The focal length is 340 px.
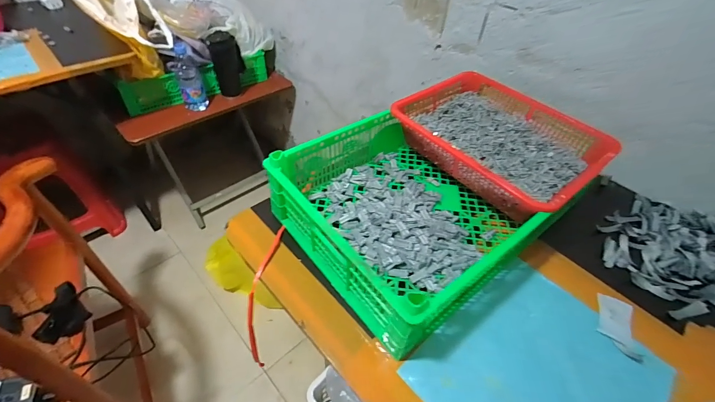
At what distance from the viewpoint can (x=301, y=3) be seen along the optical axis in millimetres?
1063

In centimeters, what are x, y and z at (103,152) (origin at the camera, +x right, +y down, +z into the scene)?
(-96.1, -18.5, 128.3)

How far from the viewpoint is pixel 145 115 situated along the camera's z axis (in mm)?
1070

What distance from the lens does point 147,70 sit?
3.228 feet

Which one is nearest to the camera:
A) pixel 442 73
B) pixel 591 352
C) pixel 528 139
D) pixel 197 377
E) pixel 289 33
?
pixel 591 352

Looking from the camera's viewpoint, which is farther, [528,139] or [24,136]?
[24,136]

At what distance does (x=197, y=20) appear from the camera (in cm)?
100.7

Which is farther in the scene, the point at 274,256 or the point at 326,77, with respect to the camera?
the point at 326,77

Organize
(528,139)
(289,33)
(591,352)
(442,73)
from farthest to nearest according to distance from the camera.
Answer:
(289,33), (442,73), (528,139), (591,352)

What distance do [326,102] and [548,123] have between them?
0.797m

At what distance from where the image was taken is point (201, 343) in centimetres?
111.2

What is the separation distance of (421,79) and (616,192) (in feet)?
1.614

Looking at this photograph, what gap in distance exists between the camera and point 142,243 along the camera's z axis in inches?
53.45

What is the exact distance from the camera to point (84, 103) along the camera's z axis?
1211mm

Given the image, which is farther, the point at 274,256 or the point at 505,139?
the point at 505,139

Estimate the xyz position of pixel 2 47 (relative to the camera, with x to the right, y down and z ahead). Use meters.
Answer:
(-0.888, -0.385, 0.848)

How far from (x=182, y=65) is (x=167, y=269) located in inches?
29.54

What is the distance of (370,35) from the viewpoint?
928mm

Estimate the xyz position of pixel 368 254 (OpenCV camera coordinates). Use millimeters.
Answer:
(14, 72, 457)

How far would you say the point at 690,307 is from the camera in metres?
0.449

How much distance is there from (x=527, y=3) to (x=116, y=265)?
5.140 ft

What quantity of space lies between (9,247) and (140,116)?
0.729 metres

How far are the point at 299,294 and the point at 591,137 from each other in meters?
0.509
